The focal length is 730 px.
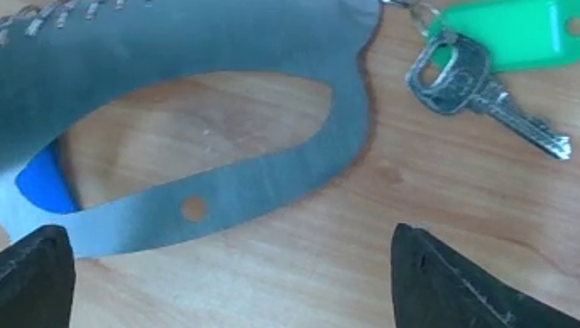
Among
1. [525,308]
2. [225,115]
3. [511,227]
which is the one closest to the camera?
[525,308]

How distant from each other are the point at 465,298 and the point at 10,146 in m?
0.189

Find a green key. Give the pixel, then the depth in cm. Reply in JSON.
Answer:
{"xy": [521, 27], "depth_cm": 22.0}

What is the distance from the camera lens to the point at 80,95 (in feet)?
0.799

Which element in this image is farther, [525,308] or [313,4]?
[313,4]

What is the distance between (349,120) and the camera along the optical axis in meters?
0.237

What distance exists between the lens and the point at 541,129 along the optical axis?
22.4 cm

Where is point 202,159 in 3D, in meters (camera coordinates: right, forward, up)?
(-0.031, 0.252, 0.002)

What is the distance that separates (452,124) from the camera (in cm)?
23.1

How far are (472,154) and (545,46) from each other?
38 mm

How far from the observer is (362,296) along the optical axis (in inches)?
9.41

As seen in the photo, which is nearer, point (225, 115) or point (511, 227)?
point (511, 227)

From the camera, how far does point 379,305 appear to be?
0.237 metres

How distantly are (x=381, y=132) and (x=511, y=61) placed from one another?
1.76 inches

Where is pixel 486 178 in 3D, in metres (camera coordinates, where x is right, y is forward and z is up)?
(0.060, 0.229, -0.004)

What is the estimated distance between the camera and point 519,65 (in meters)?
0.223

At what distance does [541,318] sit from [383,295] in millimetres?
143

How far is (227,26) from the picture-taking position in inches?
9.53
